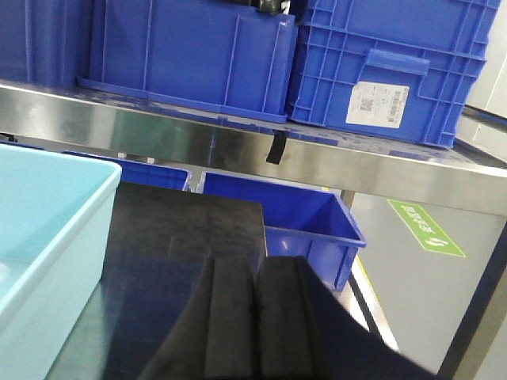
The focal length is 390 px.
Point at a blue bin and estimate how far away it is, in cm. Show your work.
Pixel: (215, 55)
Opposite edges: (93, 32), (290, 69)
Apparent size = √((290 − 93)² + (69 − 32)²) = 200 px
Real size ≈ 33.1 cm
Depth = focal length × real size / apparent size = 390 × 33.1 / 200 = 64.5 cm
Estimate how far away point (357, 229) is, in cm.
115.1
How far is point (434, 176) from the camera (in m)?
0.55
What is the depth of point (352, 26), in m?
0.67
